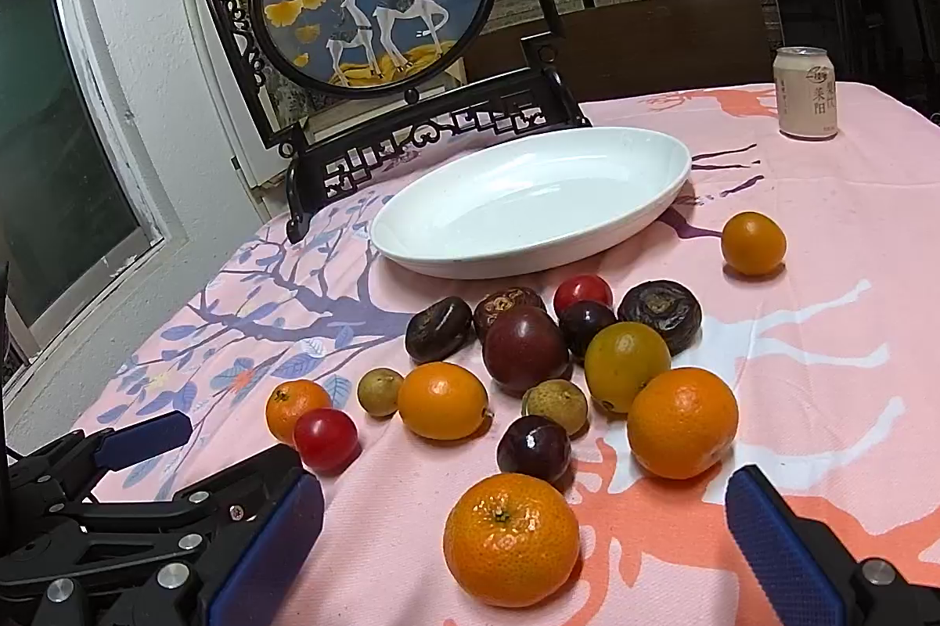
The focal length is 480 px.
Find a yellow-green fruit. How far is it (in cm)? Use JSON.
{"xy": [628, 354], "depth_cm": 19.0}
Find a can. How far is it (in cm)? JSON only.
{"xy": [801, 68], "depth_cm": 35.2}
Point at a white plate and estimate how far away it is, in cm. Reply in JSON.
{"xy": [536, 203], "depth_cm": 39.5}
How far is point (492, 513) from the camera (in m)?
0.144
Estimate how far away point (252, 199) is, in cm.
135.0
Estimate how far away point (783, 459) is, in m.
0.160
